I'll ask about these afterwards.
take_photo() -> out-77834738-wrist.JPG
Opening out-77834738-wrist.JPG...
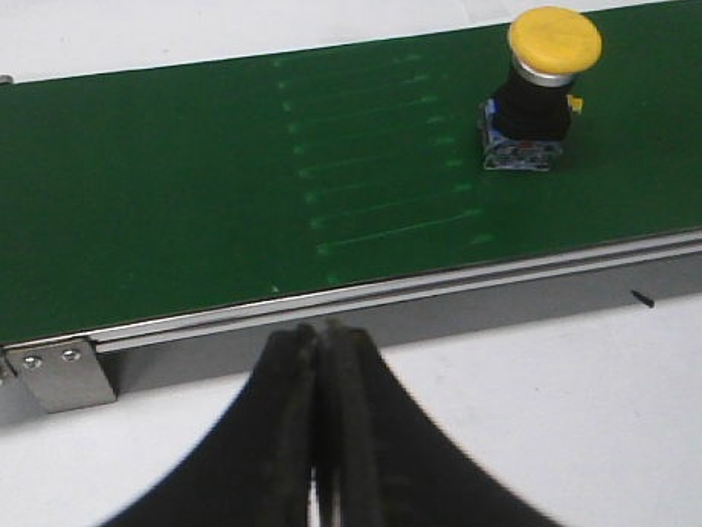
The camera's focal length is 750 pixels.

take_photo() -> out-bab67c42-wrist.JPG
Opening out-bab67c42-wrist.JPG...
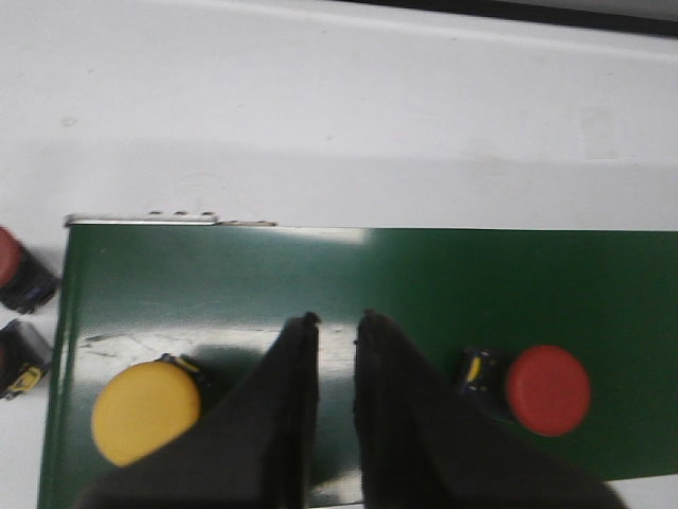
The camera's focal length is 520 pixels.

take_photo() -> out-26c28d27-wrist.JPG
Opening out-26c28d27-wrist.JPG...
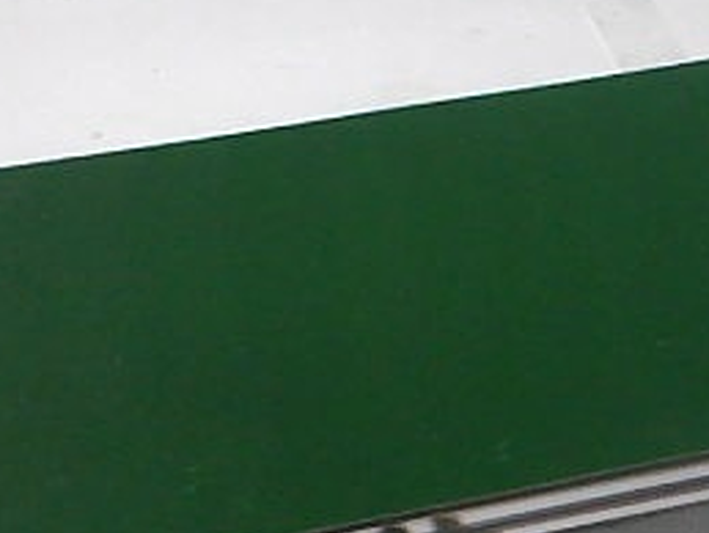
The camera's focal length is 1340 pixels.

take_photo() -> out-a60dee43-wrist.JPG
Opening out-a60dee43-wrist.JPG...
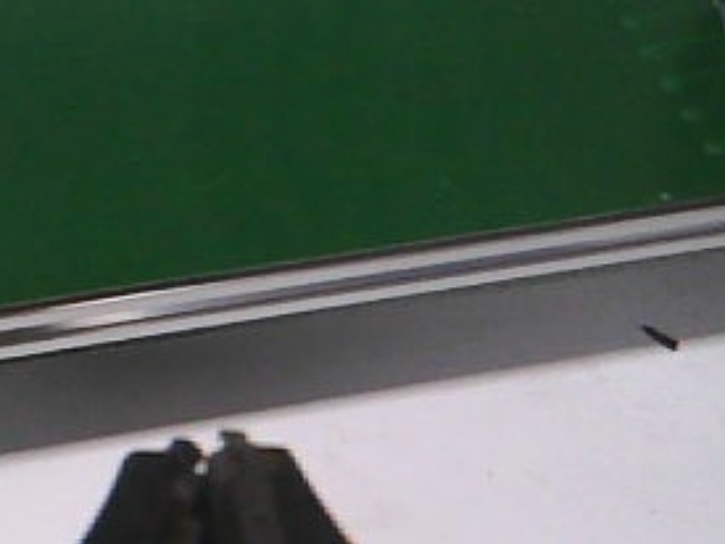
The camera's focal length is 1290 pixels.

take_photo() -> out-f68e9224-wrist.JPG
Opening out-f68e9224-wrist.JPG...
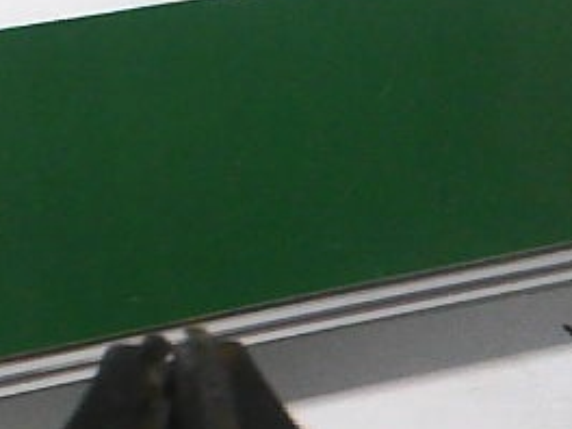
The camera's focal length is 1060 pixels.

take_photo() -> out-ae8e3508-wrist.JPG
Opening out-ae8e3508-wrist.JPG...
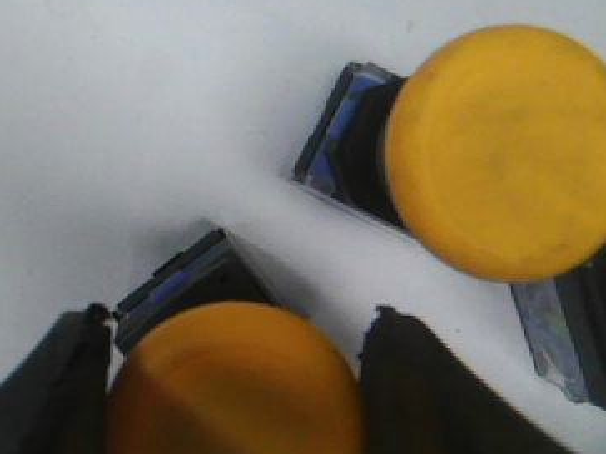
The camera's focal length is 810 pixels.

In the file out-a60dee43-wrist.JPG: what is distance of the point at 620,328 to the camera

~0.448 m

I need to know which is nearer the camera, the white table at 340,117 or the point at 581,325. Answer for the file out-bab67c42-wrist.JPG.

The point at 581,325

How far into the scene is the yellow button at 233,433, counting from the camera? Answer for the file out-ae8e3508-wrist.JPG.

~0.118 m

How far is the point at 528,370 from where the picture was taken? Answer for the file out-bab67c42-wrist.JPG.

~0.258 m

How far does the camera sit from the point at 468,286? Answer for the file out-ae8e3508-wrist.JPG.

~0.205 m

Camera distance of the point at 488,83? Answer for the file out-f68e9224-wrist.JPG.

~0.418 m

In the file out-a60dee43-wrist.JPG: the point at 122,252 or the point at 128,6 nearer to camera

The point at 122,252

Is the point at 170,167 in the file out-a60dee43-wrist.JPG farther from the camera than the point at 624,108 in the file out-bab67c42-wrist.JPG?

No

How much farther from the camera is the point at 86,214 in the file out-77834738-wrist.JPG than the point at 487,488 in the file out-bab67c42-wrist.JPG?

0.282 m

